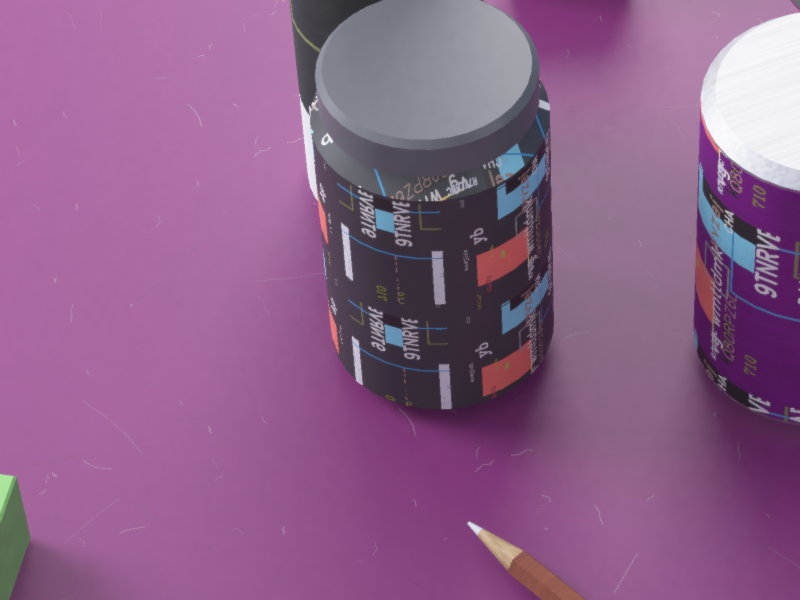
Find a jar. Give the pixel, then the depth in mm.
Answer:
(435, 200), 884 mm

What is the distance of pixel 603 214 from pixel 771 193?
142 millimetres

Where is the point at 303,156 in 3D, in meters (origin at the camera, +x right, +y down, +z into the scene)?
(-0.032, -0.048, 1.036)

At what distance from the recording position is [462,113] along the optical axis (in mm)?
879

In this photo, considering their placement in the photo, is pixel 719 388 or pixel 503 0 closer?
pixel 719 388

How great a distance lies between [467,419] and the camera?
958 millimetres

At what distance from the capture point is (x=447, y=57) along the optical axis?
2.932ft

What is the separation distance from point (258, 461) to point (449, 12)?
15.1 cm

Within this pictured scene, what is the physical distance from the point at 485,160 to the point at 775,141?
0.081m

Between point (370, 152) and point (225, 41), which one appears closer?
point (370, 152)

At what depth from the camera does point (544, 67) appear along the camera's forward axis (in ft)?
3.471

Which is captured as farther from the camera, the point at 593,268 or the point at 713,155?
the point at 593,268

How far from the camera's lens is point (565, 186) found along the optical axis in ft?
3.350

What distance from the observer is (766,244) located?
35.11 inches

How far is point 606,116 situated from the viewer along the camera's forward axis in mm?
1041

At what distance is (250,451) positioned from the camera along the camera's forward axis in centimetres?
95.4

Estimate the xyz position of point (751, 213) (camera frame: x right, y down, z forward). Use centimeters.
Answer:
(10.0, -2.5, 88.7)

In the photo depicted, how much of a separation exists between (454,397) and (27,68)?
0.712ft
